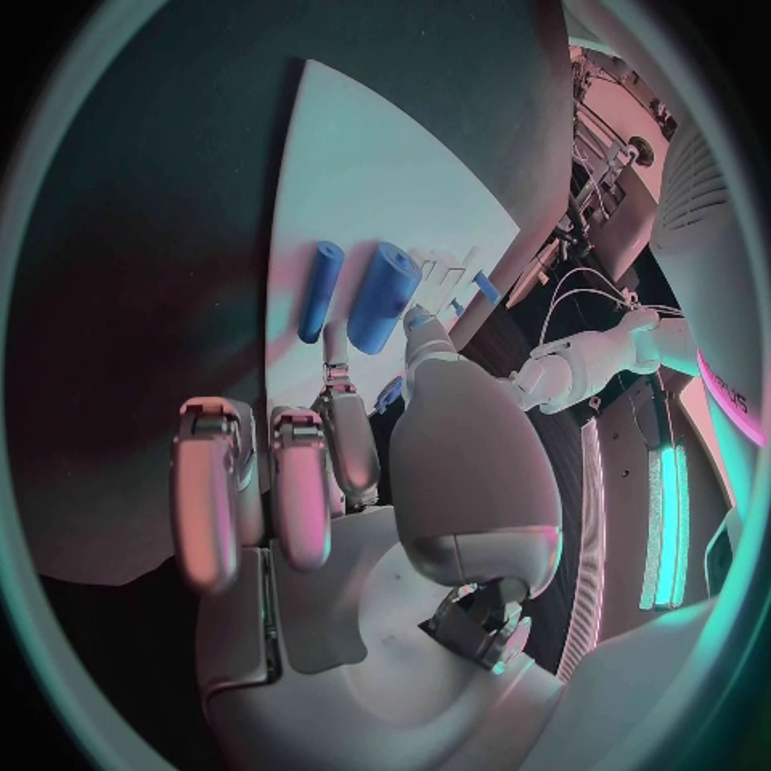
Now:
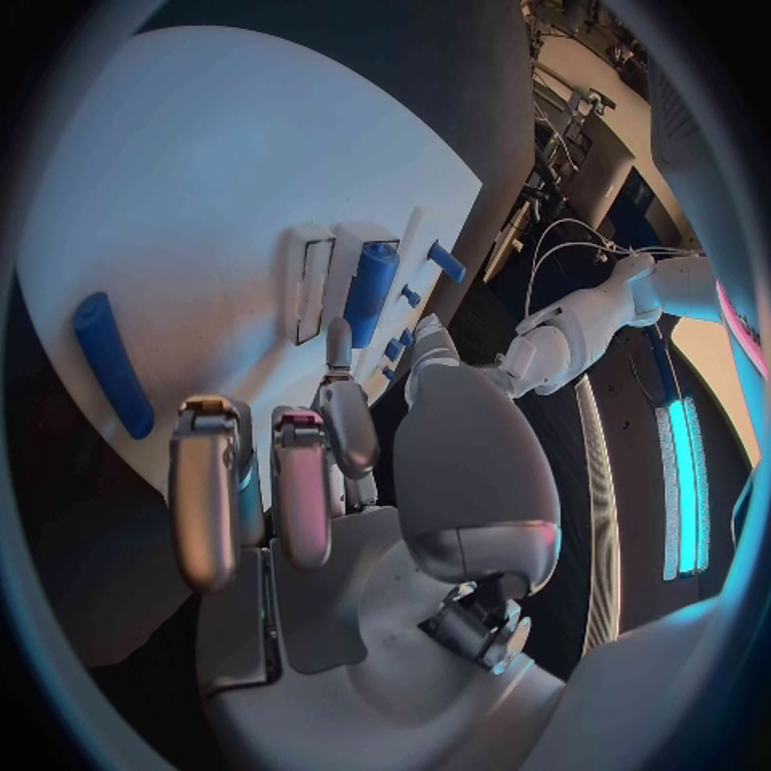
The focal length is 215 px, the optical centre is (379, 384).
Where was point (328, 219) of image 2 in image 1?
[431, 246]
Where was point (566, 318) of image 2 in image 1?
[573, 352]
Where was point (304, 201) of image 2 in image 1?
[424, 234]
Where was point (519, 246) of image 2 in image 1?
[544, 279]
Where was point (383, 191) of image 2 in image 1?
[460, 235]
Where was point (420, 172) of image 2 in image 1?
[482, 224]
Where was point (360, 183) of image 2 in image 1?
[451, 229]
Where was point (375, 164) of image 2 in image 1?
[461, 218]
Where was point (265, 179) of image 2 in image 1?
[414, 217]
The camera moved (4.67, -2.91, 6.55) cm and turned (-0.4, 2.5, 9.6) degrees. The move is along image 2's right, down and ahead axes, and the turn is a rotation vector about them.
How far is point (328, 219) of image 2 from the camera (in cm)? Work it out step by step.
In image 1: (431, 246)
Lens distortion: too large to triangulate
Depth ≈ 9.9 cm
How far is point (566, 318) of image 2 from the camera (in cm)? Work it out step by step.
In image 1: (573, 352)
Lens distortion: too large to triangulate
Depth ≈ 26.5 cm
